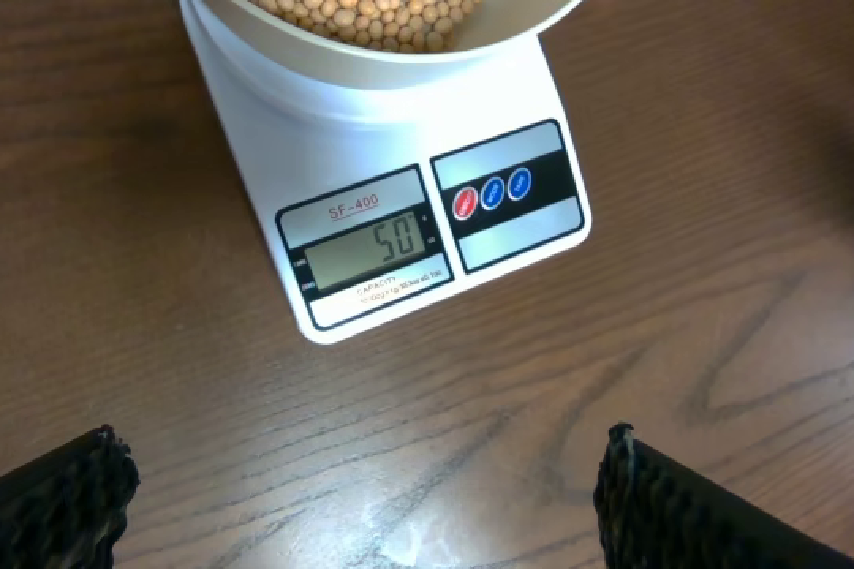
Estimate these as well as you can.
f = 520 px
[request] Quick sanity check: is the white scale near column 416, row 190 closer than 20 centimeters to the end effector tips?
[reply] Yes
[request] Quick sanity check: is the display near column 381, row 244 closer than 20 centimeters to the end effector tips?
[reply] Yes
